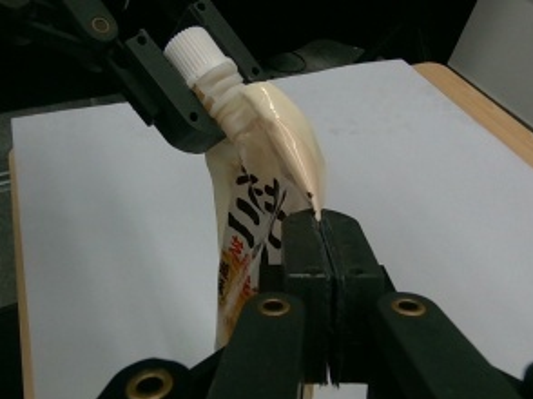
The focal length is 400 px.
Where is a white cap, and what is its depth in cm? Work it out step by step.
Location: (193, 53)
Endpoints: (178, 33), (207, 70)
Span in the image = √((207 − 178)² + (70 − 33)²) = 47 px
Real span ≈ 1.5 cm
Depth = focal length × real span ÷ span in the image = 400 × 1.5 ÷ 47 = 12.8 cm
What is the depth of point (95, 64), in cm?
12.6
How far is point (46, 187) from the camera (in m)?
0.36
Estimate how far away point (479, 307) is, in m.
0.31
